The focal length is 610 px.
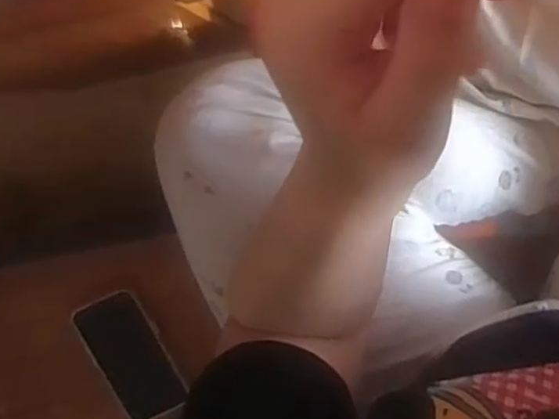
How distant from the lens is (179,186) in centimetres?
48.4

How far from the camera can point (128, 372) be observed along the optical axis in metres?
0.72

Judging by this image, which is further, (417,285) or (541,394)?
(417,285)

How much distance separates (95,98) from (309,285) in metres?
0.84

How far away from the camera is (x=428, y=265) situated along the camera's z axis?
50.6 cm

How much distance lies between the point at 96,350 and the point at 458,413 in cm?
47.1

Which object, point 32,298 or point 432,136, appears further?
point 32,298

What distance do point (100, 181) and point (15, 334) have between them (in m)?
0.39

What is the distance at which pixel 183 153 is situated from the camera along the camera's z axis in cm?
47.5

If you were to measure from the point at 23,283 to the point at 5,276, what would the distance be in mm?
21

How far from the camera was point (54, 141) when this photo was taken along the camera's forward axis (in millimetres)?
1031

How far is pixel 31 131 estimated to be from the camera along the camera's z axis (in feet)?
3.32

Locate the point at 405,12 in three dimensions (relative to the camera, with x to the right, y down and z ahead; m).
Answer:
(0.033, -0.052, 0.154)

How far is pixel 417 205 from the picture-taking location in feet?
1.65

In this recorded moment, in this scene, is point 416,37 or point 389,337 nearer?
point 416,37

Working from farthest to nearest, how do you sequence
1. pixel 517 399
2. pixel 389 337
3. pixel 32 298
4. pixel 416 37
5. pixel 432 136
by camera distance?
pixel 32 298
pixel 389 337
pixel 517 399
pixel 432 136
pixel 416 37

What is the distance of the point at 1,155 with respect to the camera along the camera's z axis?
0.98 m

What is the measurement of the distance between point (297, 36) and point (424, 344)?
37.6cm

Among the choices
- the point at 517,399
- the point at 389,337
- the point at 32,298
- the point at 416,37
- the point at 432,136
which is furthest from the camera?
the point at 32,298

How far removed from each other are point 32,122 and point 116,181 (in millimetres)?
163

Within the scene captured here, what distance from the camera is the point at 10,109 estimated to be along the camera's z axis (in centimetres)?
99.6

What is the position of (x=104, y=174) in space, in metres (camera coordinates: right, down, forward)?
(-0.296, -0.063, 1.058)

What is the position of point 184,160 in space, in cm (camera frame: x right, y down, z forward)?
(-7.3, -3.9, 47.4)
